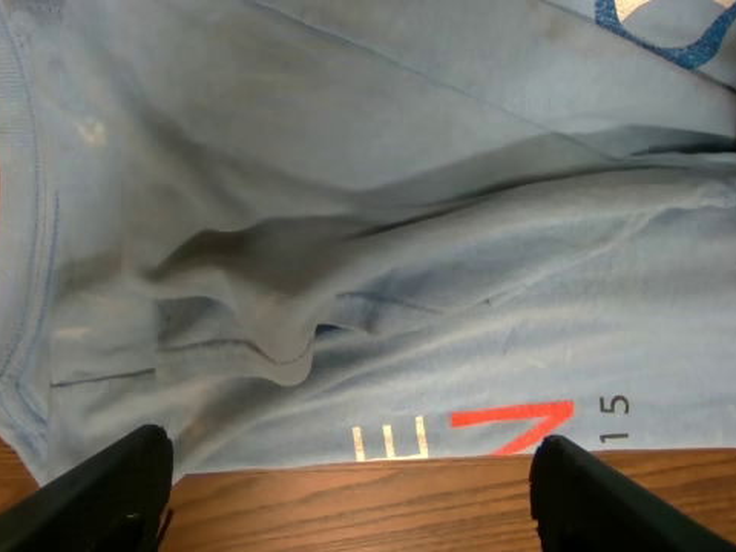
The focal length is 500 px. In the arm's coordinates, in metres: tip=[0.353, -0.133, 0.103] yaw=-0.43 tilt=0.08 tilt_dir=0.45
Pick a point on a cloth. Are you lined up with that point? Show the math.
Cloth: pixel (370, 250)
Going straight down, the gripper lands at: (340, 268)
Offset right in the picture: about 0.011 m
Offset up in the picture: about 0.007 m
Picture right, in the arm's axes = (cos(yaw), sin(yaw)) = (cos(-0.43), sin(-0.43)) = (0.909, -0.417)
Picture up, in the arm's axes = (-sin(yaw), cos(yaw)) = (0.417, 0.909)
Move = offset right * picture right + offset up * picture up = 0.011 * (0.909, -0.417) + 0.007 * (0.417, 0.909) = (0.013, 0.002) m
New position = tip + move = (0.353, -0.133) + (0.013, 0.002) = (0.366, -0.131) m
Distance to move = sqrt(0.013^2 + 0.002^2) = 0.013 m
Lined up (within 0.02 m)? 0.013 < 0.02, so yes
